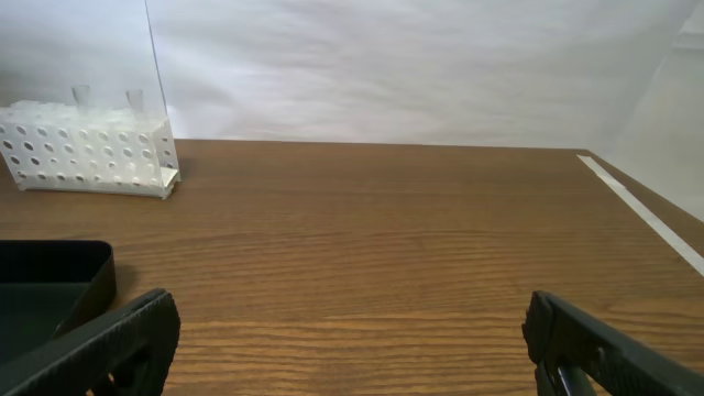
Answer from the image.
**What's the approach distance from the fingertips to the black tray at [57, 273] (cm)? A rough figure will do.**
14 cm

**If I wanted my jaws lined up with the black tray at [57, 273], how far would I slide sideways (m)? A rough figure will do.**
left: 0.27 m

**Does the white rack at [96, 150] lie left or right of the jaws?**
left

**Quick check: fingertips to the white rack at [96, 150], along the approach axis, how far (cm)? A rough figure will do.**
29 cm

